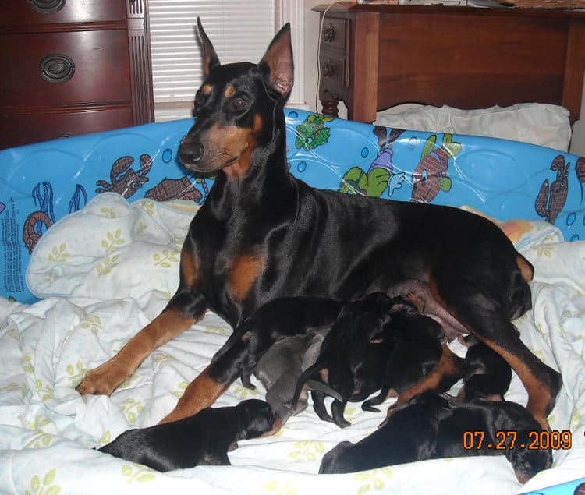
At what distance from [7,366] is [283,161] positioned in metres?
1.38

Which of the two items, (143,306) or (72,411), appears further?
(143,306)

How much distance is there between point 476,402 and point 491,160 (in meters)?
1.78

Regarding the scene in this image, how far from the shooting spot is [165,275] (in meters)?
3.07

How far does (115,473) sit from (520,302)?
1823mm

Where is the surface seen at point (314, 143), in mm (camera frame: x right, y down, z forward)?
(128, -596, 3623)

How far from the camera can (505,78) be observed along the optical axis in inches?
156

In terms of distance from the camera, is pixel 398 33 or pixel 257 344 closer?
pixel 257 344

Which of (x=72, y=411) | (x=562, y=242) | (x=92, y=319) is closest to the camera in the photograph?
(x=72, y=411)

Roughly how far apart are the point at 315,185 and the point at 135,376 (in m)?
1.64

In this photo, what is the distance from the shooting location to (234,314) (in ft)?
8.45

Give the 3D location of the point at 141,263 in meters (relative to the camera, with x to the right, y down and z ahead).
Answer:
(-0.73, 0.08, 3.06)

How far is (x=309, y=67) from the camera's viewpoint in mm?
4832

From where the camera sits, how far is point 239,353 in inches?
91.1

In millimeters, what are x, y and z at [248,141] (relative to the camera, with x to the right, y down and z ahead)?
(-169, -407, 2418)

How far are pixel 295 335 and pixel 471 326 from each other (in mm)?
687

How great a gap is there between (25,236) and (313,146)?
5.34ft

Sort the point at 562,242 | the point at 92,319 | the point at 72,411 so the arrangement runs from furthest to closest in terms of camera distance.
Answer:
the point at 562,242
the point at 92,319
the point at 72,411

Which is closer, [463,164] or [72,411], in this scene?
[72,411]

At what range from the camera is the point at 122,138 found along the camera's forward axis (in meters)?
3.45

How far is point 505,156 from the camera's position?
3.49 meters

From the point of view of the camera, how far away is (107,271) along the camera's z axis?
306 centimetres

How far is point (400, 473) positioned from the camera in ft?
5.75
